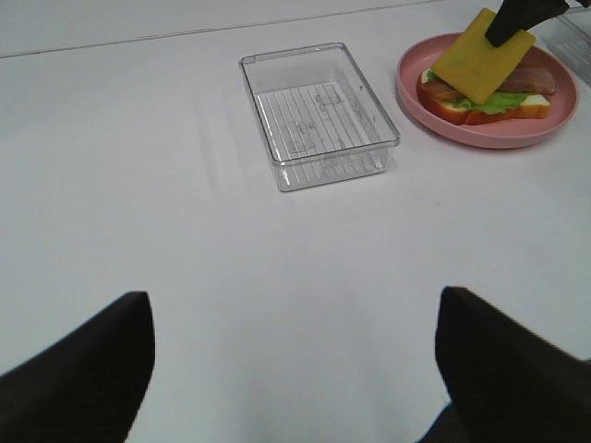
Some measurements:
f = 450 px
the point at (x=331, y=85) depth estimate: 595 mm
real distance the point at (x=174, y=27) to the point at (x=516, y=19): 468 mm
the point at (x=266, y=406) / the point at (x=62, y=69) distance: 521 mm
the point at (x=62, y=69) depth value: 618 mm
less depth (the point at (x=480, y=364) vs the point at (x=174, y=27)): The point at (x=480, y=364)
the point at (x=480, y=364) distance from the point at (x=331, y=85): 531 mm
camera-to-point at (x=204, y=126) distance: 542 mm
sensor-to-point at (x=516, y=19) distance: 466 mm
